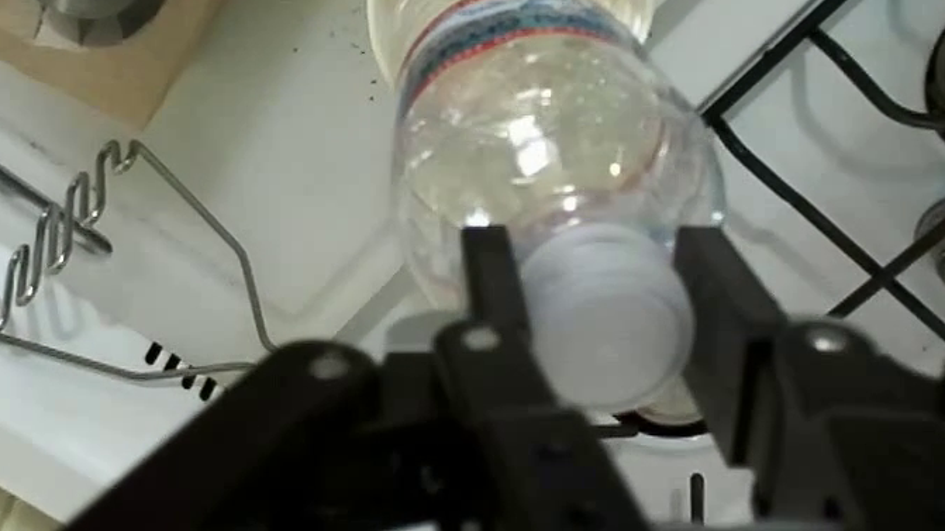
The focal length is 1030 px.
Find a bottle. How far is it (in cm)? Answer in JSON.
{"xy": [552, 147], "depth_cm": 18.8}
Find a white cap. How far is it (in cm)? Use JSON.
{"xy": [609, 302], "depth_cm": 15.5}
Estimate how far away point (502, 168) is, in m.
0.19
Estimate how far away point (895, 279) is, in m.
0.52
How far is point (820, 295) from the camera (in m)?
0.56
